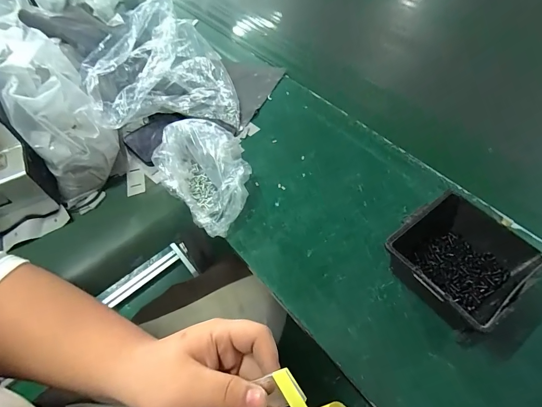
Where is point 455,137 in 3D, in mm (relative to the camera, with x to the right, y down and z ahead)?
(654, -233, 1179)

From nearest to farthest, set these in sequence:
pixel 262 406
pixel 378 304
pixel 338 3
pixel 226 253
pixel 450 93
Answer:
pixel 262 406, pixel 378 304, pixel 226 253, pixel 450 93, pixel 338 3

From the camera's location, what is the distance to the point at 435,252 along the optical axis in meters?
0.389

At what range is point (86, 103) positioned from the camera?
0.442m

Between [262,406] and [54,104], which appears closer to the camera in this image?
[262,406]

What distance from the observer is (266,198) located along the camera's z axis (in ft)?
1.520

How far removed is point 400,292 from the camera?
0.373m

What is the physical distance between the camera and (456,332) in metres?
0.342

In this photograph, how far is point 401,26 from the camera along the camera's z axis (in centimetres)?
121.8

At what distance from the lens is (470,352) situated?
333 mm

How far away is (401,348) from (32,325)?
1.145 feet

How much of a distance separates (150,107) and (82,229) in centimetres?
19.9

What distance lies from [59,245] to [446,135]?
1225mm

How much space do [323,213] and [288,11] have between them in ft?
4.019

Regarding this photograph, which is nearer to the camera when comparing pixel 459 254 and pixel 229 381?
pixel 229 381

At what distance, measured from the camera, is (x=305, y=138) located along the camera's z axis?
0.520m

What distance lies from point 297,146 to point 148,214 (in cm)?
24.0

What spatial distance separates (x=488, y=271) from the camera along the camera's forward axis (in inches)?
14.48

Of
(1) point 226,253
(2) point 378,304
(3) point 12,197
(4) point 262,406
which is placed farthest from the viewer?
(1) point 226,253

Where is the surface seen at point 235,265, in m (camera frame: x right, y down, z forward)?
(-0.066, 0.113, 0.603)

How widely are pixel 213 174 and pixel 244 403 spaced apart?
0.321 metres

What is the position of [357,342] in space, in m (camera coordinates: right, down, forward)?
(0.092, 0.148, 0.351)

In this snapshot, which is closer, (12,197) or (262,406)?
(262,406)
